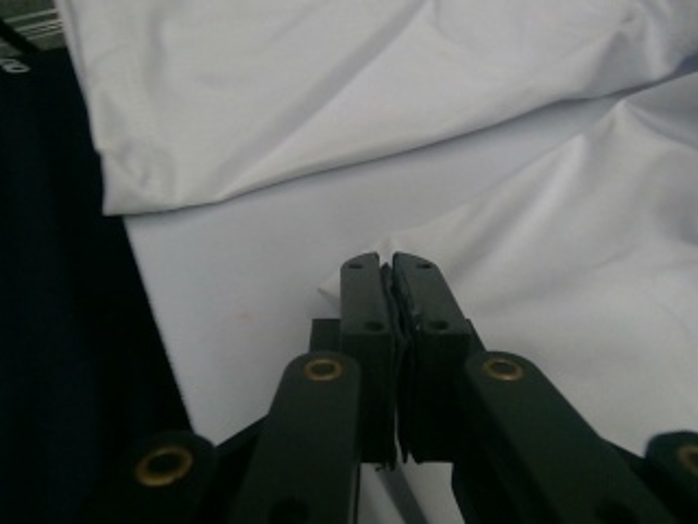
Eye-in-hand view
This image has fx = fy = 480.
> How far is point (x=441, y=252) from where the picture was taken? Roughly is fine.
6 inches.
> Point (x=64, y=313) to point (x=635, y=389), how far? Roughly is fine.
8 inches.
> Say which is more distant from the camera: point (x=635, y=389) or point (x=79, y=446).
Point (x=79, y=446).
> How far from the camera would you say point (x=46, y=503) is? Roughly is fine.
7 inches.
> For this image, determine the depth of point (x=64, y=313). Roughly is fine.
8 inches.
